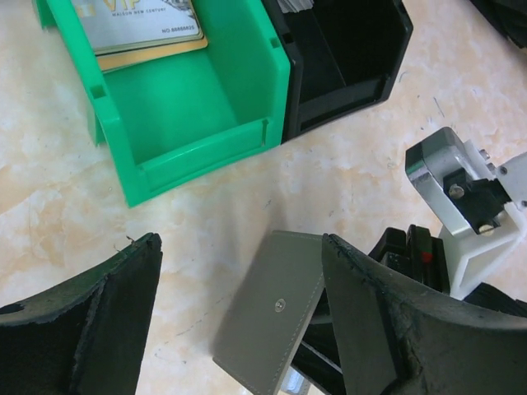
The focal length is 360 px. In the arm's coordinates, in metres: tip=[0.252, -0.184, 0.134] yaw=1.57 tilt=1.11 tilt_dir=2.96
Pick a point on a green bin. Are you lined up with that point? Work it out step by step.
Green bin: pixel (189, 107)
Where the gripper would land if lowered straight down: (183, 256)
Gap right in the image ≈ -0.001 m
Gap up in the image ≈ 0.115 m
Image right, in the arm's axes = (cos(yaw), sin(yaw)) = (cos(1.57), sin(1.57)) = (0.001, 1.000)
Image up, in the arm's axes = (-sin(yaw), cos(yaw)) = (-1.000, 0.001)
Move = gap right × image right + gap up × image up = -0.001 × (0.001, 1.000) + 0.115 × (-1.000, 0.001) = (-0.115, -0.001) m
New position = tip + move = (0.252, -0.184) + (-0.115, -0.001) = (0.137, -0.185) m
Distance to move = √((-0.115)² + (-0.001)²) = 0.115 m
Lined up (within 0.02 m)? 0.115 ≥ 0.02, so no
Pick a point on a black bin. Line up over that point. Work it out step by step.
Black bin: pixel (344, 39)
Where the gripper would land if lowered straight down: (183, 256)
Gap right in the image ≈ 0.131 m
Gap up in the image ≈ 0.194 m
Image right, in the arm's axes = (cos(yaw), sin(yaw)) = (cos(1.57), sin(1.57)) = (0.001, 1.000)
Image up, in the arm's axes = (-sin(yaw), cos(yaw)) = (-1.000, 0.001)
Move = gap right × image right + gap up × image up = 0.131 × (0.001, 1.000) + 0.194 × (-1.000, 0.001) = (-0.194, 0.131) m
New position = tip + move = (0.252, -0.184) + (-0.194, 0.131) = (0.058, -0.053) m
Distance to move = √((-0.194)² + 0.131²) = 0.234 m
Already lined up (within 0.02 m)? 0.234 ≥ 0.02, so no
